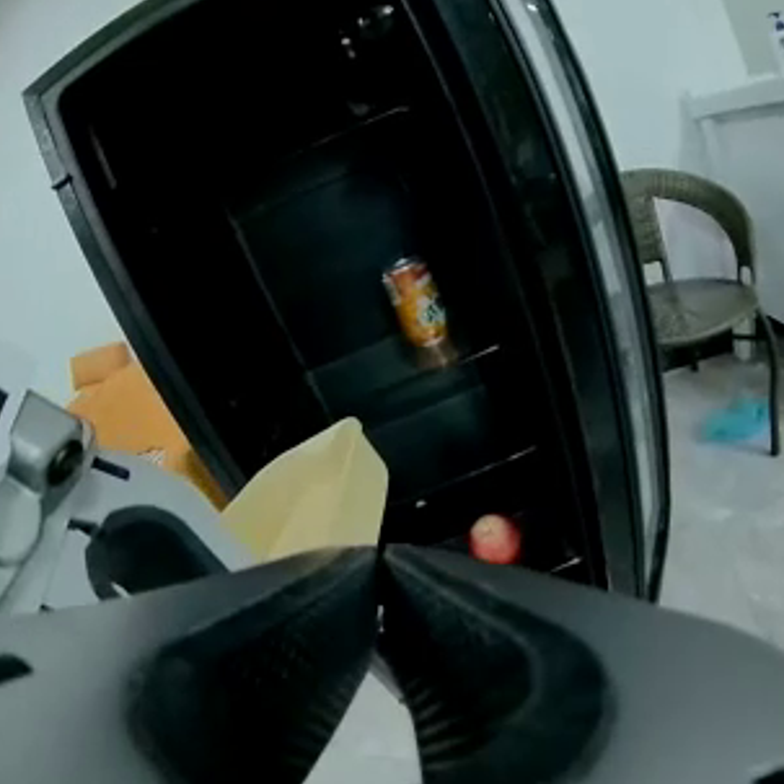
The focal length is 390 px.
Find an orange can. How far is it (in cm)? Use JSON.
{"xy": [407, 280], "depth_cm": 49.2}
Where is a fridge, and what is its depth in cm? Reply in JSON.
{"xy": [309, 138], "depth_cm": 53.6}
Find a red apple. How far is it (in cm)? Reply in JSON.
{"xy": [495, 539], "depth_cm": 52.1}
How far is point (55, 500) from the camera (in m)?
0.11
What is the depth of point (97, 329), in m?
1.57
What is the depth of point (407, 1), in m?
0.26
